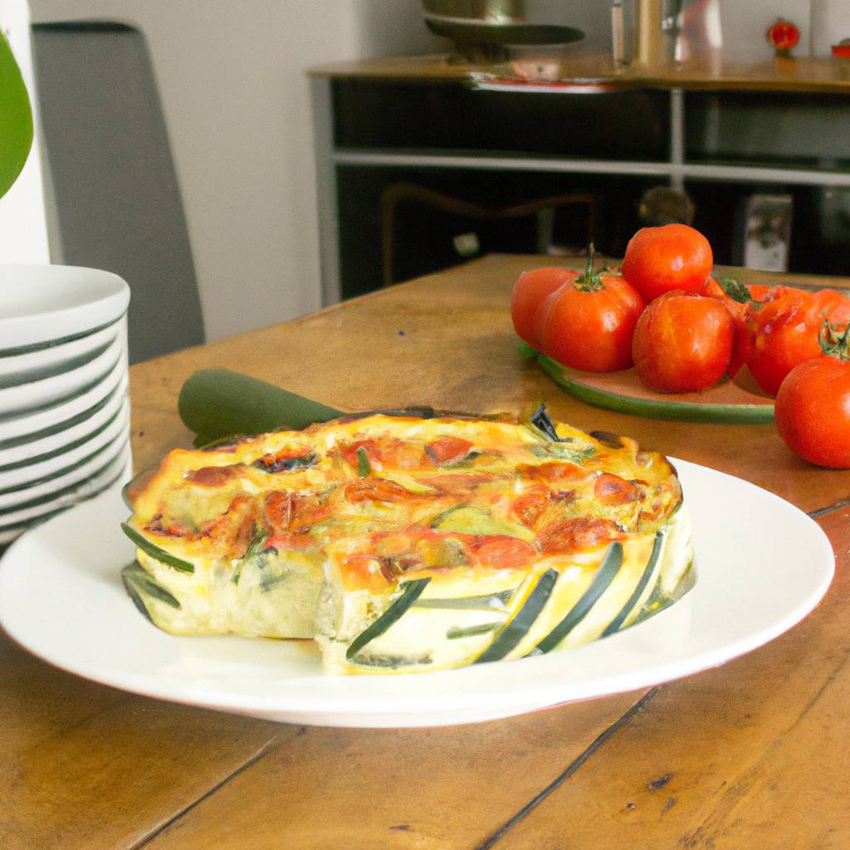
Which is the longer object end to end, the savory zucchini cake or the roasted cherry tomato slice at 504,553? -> savory zucchini cake
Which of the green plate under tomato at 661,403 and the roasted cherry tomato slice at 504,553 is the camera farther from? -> green plate under tomato
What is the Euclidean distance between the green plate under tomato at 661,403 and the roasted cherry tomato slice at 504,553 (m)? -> 0.43
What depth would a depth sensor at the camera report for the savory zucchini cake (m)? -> 0.76
